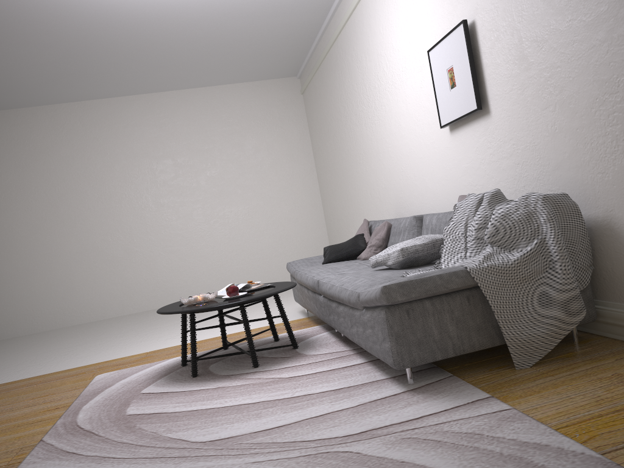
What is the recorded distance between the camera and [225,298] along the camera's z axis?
11.5 feet

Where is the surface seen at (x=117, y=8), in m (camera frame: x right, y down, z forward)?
(-2.08, -2.18, 5.21)

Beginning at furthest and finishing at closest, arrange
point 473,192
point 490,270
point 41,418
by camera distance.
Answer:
point 473,192
point 41,418
point 490,270

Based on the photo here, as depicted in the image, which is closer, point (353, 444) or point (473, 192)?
point (353, 444)

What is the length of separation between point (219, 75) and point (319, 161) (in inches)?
76.4

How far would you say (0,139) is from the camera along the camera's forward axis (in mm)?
7683

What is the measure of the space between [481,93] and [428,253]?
3.63 ft

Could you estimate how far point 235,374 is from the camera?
10.6 feet

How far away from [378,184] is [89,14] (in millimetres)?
3314

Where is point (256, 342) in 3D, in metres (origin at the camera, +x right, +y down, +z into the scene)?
(-0.58, 0.82, 4.08)

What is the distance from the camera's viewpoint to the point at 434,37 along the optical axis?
396 cm

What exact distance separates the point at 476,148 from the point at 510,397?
1.96 meters

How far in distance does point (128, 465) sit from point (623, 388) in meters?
1.92

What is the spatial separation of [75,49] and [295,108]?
3.47 meters

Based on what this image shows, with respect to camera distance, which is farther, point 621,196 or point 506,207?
point 506,207

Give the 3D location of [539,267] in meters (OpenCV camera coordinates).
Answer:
(0.96, 0.15, 2.51)

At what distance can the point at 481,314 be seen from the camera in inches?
98.7

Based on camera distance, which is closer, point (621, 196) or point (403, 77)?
point (621, 196)

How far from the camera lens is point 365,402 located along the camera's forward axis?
2352 mm

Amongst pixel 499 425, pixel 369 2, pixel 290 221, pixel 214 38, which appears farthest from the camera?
pixel 290 221

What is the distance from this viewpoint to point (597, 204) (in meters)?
2.63

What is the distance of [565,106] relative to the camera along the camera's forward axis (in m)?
2.72

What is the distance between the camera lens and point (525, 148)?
10.2ft
